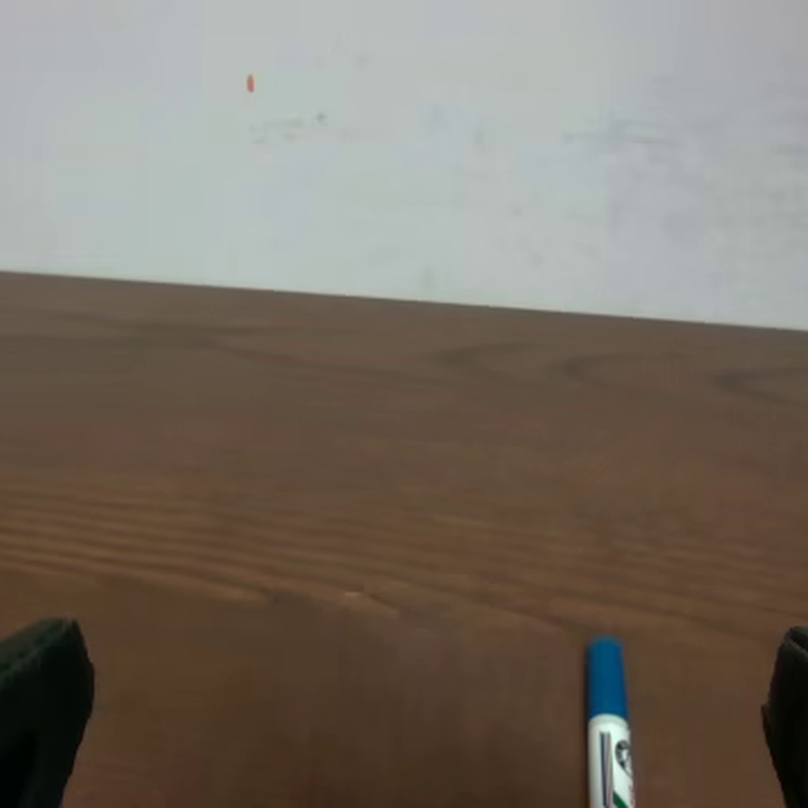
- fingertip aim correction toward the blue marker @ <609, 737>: Right 7 centimetres / down 15 centimetres
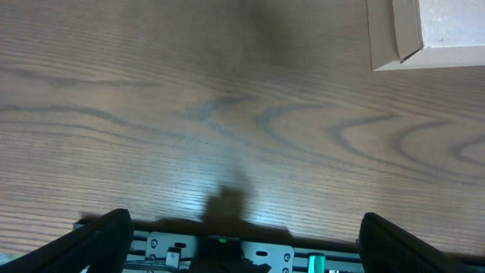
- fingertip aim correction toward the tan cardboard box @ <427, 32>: Right 20 centimetres / up 6 centimetres
